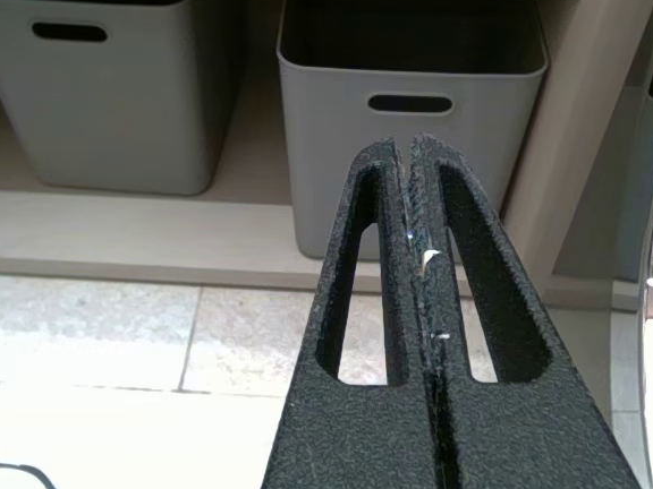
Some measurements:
Say the depth of point (231, 482). In cm, please. Answer: 74.3
What's the z-distance of point (100, 88) from the camera (cm)? Answer: 78.7
From the camera's viewpoint, is point (242, 249) closer in than point (533, 131)? (yes/no) Answer: No.
How far are point (100, 88) and point (27, 334) from each other (cm)? Answer: 28.6
How much distance separates the camera from point (27, 334) (cm)? Answer: 83.6
Give me the direct distance from point (242, 249) to point (231, 482). In cm, please. Answer: 26.7
how far point (533, 131) from point (191, 323)
In cm, please. Answer: 42.9
For this image, determine the depth of point (191, 323). In cm, please. Answer: 84.6
